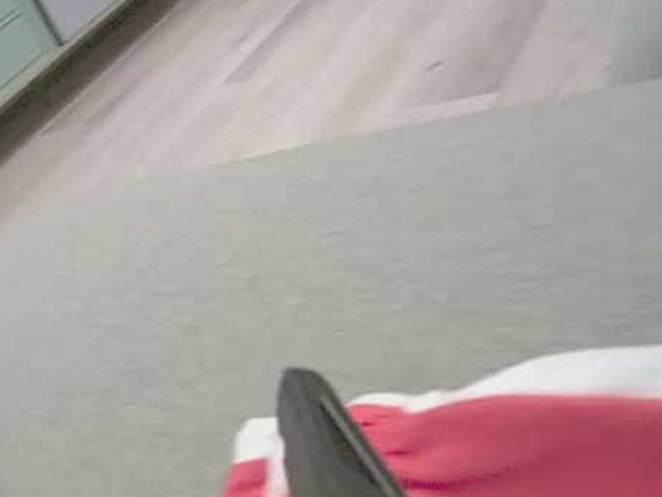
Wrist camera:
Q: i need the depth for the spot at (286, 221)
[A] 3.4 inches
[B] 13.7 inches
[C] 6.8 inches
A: B
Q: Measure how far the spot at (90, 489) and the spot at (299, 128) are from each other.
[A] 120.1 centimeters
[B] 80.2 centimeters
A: A
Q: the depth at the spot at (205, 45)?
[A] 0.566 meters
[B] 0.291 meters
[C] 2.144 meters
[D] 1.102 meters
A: C
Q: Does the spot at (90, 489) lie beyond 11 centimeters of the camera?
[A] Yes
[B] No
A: A
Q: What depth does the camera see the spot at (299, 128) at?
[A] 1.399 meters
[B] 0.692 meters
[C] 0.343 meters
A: A
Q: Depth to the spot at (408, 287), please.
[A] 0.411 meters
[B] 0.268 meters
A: B
